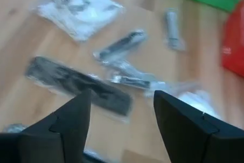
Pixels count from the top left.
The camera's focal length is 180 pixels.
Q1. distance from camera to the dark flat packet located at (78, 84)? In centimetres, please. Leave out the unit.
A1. 20.4

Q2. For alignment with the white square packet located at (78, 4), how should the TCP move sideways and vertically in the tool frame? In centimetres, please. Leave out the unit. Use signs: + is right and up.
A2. -5.4, +5.5

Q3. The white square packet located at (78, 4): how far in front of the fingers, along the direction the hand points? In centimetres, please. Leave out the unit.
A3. 16.5

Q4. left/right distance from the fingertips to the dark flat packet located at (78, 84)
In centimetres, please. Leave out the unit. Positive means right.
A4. -4.6

